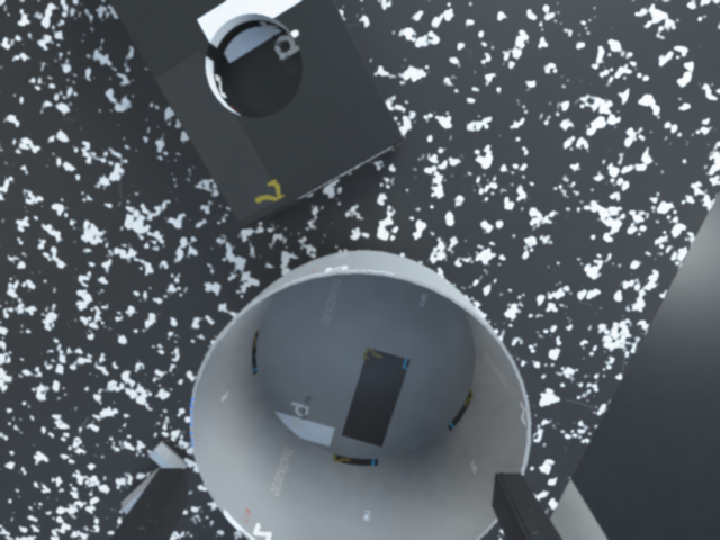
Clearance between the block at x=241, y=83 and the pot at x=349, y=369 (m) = 0.024
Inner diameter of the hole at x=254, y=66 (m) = 0.036
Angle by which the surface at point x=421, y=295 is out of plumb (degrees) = 90
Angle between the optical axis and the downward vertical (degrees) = 12
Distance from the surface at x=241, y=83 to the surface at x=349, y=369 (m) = 0.136
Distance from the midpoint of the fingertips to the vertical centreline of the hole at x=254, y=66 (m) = 0.133
